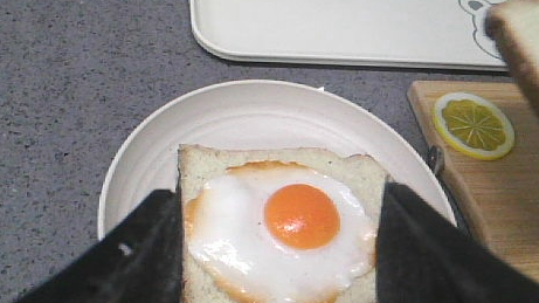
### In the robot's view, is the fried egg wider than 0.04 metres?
yes

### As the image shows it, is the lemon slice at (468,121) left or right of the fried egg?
right

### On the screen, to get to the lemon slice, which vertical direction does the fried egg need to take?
up

